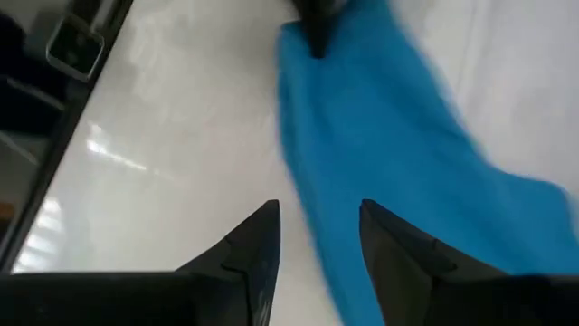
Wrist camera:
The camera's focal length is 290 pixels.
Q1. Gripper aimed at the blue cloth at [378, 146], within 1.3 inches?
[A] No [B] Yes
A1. [A]

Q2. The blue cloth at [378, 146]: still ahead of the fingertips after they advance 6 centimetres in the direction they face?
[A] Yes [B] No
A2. [A]

